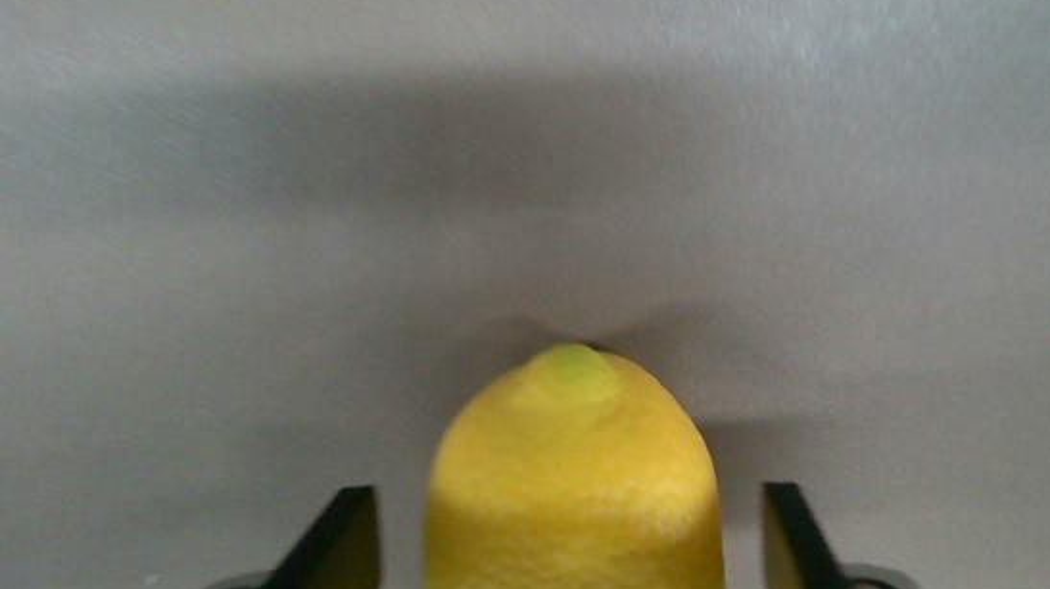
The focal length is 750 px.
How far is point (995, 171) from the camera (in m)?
0.165
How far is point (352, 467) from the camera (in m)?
0.181
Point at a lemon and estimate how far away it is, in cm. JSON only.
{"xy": [578, 568], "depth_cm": 12.6}
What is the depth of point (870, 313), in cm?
17.2
